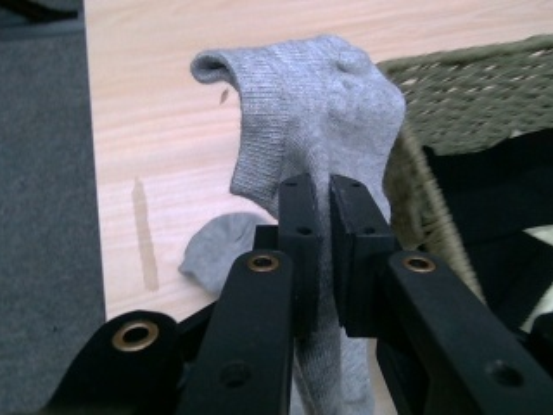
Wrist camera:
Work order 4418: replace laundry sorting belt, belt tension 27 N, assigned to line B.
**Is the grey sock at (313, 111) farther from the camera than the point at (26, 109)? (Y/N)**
N

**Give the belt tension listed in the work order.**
The belt tension listed is 27 N.

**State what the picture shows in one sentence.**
The picture shows a black gripper over a grey sock on a light wooden table, next to a woven basket.

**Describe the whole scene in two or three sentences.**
A black two-fingered gripper reaches over a light wood-grain tabletop, with grey knitted fabric that looks like a sock between and beneath its fingers. To the right is a woven basket with black and white items inside. Dark grey flooring is visible to the left of the table.

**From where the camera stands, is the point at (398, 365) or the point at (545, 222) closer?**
the point at (398, 365)

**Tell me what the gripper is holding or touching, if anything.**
The gripper appears to be holding a grey sock between its fingers.

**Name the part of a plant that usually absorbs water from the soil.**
The roots usually absorb water from the soil.

